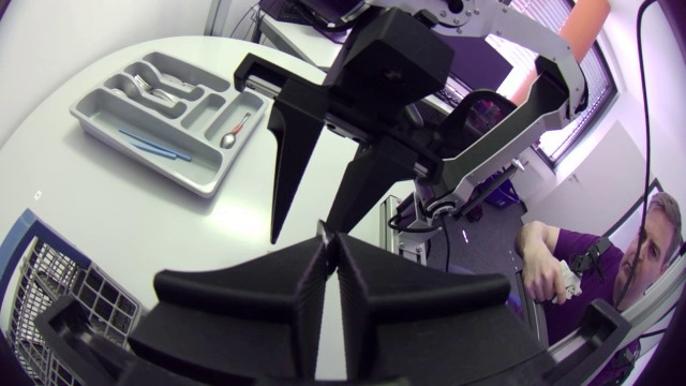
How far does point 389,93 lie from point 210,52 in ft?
2.351

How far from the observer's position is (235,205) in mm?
357

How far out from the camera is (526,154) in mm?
2280

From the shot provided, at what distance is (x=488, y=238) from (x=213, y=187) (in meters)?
2.300

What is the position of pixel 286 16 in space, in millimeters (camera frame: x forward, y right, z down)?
(1058, -241, -825)

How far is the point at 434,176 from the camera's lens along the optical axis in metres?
0.171

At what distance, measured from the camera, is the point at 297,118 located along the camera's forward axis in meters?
0.129

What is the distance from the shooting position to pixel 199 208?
1.068 ft

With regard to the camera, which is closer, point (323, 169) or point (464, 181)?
point (464, 181)

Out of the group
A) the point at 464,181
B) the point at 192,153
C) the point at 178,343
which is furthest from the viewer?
the point at 192,153

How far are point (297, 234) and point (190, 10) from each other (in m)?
1.053

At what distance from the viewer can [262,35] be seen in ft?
4.092

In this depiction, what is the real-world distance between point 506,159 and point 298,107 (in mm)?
321

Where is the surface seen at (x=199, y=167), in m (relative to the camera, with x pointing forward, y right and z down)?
(0.366, -0.224, -0.012)

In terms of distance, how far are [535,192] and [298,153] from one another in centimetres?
383.3

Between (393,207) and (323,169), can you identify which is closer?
(393,207)

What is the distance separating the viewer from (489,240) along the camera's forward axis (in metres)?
1.850

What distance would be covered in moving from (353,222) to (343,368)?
0.264m

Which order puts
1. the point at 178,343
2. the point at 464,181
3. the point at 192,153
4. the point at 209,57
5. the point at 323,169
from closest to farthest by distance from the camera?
1. the point at 178,343
2. the point at 464,181
3. the point at 192,153
4. the point at 323,169
5. the point at 209,57

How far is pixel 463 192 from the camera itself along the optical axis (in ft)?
1.078

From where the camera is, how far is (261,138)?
0.474 metres

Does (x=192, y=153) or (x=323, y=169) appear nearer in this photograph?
(x=192, y=153)

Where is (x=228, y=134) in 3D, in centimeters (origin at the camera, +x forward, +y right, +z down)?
(42.7, -19.7, -7.6)
